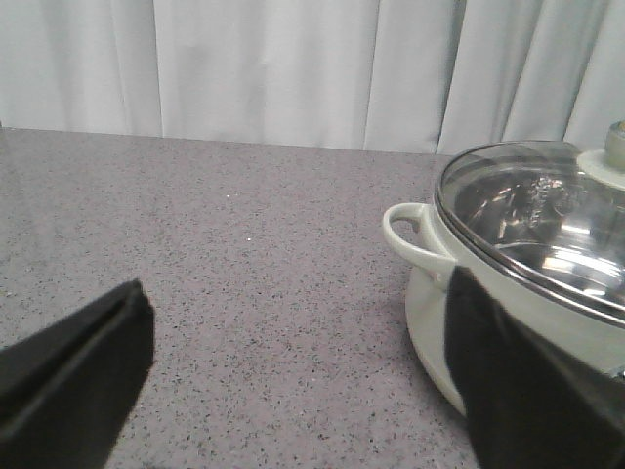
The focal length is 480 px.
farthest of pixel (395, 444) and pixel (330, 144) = pixel (330, 144)
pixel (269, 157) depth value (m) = 0.718
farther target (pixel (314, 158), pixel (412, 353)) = pixel (314, 158)
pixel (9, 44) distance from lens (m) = 0.693
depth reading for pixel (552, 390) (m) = 0.075
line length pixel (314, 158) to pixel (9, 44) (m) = 0.469
